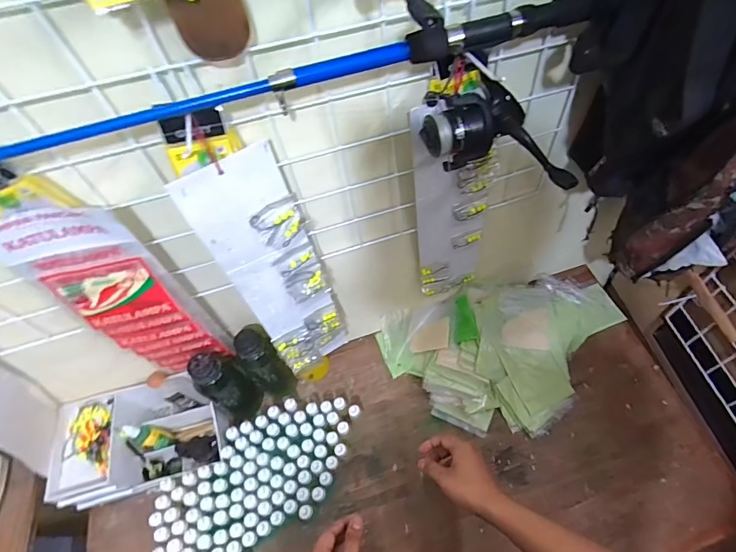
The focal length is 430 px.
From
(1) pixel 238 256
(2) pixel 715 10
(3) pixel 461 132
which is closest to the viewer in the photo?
(2) pixel 715 10

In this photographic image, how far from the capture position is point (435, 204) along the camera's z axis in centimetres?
54.0

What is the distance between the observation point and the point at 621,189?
0.488 m

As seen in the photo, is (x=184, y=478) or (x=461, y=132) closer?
(x=461, y=132)

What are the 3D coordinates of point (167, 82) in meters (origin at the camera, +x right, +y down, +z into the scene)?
(-0.162, -0.157, 0.364)

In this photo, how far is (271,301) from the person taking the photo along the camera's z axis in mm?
557

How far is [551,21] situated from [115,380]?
2.766ft

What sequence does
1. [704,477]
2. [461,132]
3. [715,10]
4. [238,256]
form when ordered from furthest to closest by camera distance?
[704,477]
[238,256]
[461,132]
[715,10]

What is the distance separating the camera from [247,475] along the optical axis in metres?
0.688

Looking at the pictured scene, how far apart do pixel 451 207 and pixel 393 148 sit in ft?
0.392

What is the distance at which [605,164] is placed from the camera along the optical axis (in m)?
0.455

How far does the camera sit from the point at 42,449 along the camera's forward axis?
0.664 m

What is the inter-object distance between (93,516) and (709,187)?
3.133 ft

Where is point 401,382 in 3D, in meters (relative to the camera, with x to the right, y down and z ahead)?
(0.064, 0.195, 0.779)

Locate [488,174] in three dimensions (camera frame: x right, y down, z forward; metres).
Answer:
(0.147, -0.123, 0.509)

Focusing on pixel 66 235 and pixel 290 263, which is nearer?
pixel 66 235

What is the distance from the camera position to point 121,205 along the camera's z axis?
0.447 meters

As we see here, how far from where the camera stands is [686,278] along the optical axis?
2.300 ft

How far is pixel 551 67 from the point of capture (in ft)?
1.471

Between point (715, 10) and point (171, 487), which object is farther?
point (171, 487)

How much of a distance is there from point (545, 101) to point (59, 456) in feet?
2.780

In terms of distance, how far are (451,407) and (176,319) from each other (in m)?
0.451

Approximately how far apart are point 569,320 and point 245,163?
0.647 m
